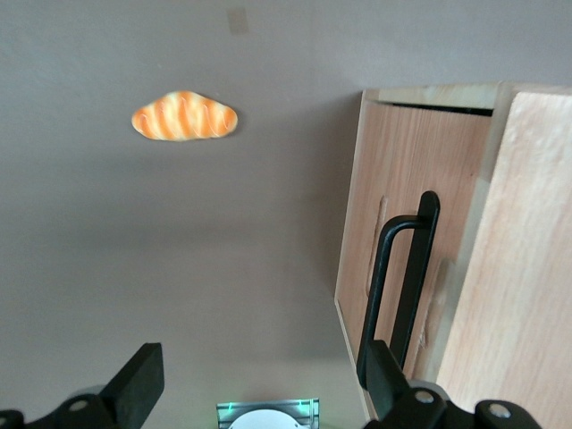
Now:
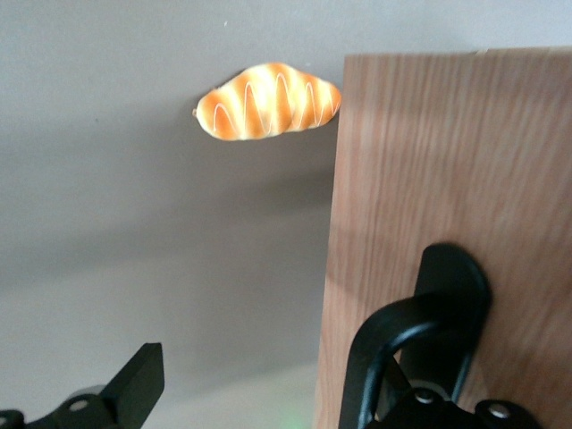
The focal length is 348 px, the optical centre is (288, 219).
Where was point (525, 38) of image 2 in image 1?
[413, 83]
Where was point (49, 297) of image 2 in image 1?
[44, 230]
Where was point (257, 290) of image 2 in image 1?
[183, 257]
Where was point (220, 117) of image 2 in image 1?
[143, 123]
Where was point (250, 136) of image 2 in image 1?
[165, 137]
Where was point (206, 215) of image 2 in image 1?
[145, 192]
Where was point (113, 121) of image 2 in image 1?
[88, 121]
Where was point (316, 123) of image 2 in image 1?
[215, 134]
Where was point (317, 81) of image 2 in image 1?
[215, 105]
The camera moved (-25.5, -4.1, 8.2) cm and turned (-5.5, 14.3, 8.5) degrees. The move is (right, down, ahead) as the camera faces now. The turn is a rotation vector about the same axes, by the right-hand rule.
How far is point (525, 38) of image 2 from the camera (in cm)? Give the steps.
Match in image 1: (413, 83)
Lens distortion: small
With the camera's turn undone = (413, 83) rotated by (5.5, -14.3, -8.5) degrees = (301, 40)
Disparity in x = 301 - 525 = -224 px
Pixels from centre = 301 - 288 = 13 px
Depth = (focal length * move right - pixels from centre * move ahead) / disparity = (348 * (-25.5) - 13 * 8.2) / (-224) = (-8874 - 106.6) / (-224) = -8980.6 / (-224) = 40.1 cm
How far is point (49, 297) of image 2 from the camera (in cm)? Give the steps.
Match in image 1: (44, 230)
Lens distortion: small
With the camera's turn undone = (44, 230) rotated by (5.5, -14.3, -8.5) degrees = (-112, 248)
Disparity in x = -112 - 49 = -161 px
Pixels from centre = -112 - 288 = -400 px
Depth = (focal length * move right - pixels from centre * move ahead) / disparity = (348 * (-25.5) - (-400) * 8.2) / (-161) = (-8874 - (-3280)) / (-161) = -5594 / (-161) = 34.7 cm
